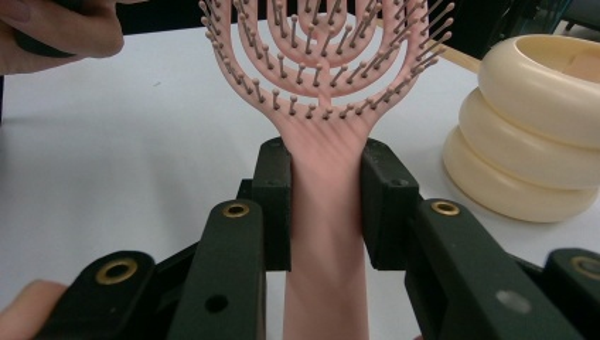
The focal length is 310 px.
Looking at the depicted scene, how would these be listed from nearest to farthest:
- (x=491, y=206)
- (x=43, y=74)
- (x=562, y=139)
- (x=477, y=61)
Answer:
(x=562, y=139) < (x=491, y=206) < (x=43, y=74) < (x=477, y=61)

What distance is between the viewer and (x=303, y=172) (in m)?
0.098

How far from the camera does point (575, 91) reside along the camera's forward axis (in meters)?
0.156

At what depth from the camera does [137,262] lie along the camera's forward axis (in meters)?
0.062

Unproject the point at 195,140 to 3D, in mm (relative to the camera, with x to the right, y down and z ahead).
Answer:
(-87, -25, 259)

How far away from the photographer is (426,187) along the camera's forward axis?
0.234 meters

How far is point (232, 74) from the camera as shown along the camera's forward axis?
0.094 metres

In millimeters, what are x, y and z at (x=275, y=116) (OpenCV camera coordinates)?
(-8, -17, 99)

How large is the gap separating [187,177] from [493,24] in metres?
1.499

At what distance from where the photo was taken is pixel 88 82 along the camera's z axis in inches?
12.50

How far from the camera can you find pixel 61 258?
17.4 cm

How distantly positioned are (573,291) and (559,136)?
0.149 meters

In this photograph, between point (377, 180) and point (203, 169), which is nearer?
point (377, 180)

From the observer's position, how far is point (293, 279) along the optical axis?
9.9 centimetres

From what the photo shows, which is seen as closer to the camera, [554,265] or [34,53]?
[554,265]

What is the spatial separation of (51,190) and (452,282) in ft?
0.822

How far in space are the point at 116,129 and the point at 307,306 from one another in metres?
0.244
